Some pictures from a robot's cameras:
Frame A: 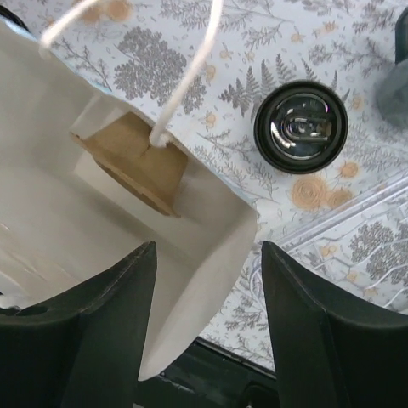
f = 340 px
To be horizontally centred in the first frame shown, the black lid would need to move left.
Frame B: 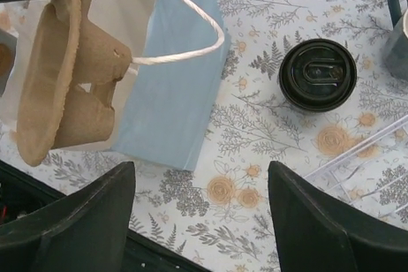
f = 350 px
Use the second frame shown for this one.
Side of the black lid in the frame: right.
